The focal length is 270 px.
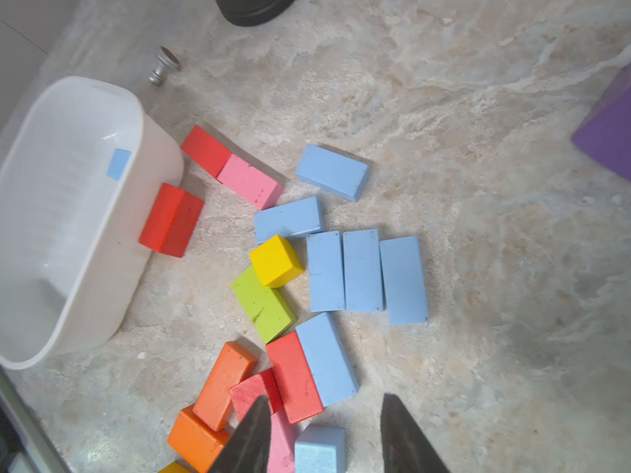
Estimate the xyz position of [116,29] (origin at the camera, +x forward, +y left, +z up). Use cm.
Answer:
(41.9, 28.3, 27.5)

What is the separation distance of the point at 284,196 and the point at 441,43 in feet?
0.642

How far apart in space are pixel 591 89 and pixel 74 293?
1.427 ft

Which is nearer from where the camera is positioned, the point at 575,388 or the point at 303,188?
the point at 575,388

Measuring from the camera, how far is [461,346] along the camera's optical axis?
194 millimetres

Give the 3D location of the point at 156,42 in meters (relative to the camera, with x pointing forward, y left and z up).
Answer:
(0.384, 0.209, 0.239)

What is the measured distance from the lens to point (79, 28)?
1.478 ft

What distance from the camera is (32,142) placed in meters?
0.307

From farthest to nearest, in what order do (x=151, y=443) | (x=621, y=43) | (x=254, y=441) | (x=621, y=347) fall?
(x=151, y=443)
(x=621, y=43)
(x=621, y=347)
(x=254, y=441)

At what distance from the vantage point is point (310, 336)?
21.5cm

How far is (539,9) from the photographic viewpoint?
0.233m

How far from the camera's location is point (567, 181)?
0.646 feet

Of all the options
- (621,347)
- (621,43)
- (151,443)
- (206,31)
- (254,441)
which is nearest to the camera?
(254,441)

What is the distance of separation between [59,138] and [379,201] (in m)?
0.358

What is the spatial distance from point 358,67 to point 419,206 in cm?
14.8

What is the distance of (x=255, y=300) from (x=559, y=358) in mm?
227

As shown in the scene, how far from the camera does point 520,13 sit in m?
0.238

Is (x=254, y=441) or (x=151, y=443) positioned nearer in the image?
(x=254, y=441)

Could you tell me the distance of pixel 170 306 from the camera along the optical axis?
0.918 feet

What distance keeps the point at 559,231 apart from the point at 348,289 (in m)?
0.159

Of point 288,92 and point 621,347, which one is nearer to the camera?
point 621,347

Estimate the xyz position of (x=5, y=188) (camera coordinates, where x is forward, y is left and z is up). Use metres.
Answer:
(0.296, 0.317, 0.046)

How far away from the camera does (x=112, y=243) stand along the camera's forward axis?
0.246 m
